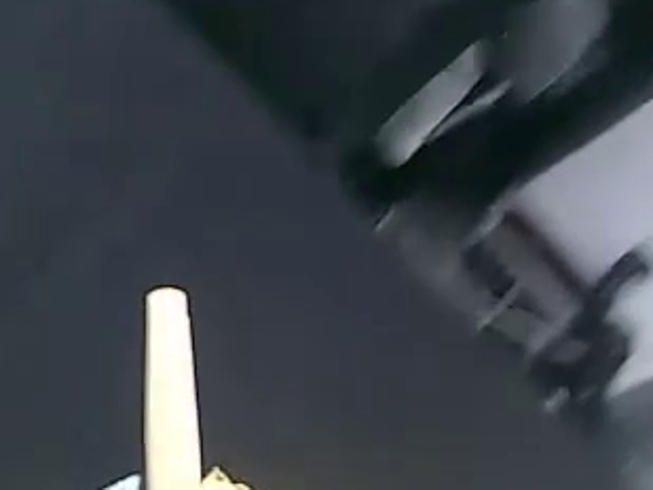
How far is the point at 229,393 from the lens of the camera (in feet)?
1.294

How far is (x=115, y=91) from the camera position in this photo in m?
0.431

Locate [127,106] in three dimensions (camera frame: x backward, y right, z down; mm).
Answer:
(-432, -89, -62)

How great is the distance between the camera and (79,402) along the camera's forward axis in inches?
13.60

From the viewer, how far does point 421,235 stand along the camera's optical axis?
1.441 metres

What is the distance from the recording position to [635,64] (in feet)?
4.740

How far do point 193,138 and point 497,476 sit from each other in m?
0.222

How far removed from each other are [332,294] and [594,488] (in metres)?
0.187

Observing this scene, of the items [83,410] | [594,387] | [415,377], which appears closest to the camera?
[83,410]

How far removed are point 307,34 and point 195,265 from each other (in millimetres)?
398

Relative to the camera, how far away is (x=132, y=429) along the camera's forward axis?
356 mm

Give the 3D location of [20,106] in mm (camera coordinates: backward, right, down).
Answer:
(-392, -126, -57)

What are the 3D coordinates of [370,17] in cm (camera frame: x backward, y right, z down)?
(-74.7, 3.2, -16.9)

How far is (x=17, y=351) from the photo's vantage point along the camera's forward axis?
33.9 centimetres

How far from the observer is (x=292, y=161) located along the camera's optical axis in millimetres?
488

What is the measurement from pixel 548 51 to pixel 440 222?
2.078ft

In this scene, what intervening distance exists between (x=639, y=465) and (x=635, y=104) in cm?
53.0

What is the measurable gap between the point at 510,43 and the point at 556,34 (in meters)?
0.050

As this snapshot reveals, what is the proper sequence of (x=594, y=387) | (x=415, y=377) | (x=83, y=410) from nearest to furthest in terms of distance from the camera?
(x=83, y=410) → (x=415, y=377) → (x=594, y=387)

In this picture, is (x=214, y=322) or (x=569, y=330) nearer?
(x=214, y=322)

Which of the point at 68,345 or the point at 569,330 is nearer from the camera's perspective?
the point at 68,345

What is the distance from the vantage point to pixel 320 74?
0.788 m

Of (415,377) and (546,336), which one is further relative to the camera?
(546,336)
